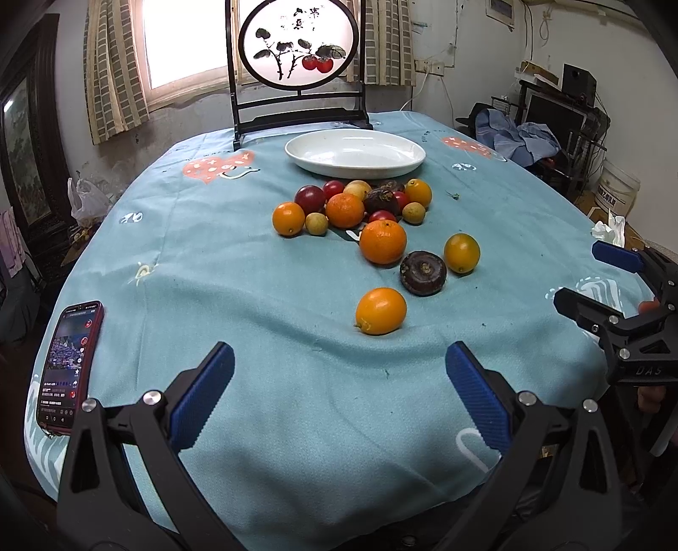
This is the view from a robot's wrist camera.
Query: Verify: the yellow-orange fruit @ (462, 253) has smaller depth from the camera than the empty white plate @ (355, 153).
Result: yes
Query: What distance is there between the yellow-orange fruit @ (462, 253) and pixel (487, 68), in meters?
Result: approximately 1.661 m
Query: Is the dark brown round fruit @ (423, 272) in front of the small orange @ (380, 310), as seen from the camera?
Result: no
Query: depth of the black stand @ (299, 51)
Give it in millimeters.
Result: approximately 477 mm
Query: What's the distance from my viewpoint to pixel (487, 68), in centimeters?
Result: approximately 103.8 cm
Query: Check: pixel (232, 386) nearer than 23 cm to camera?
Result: yes
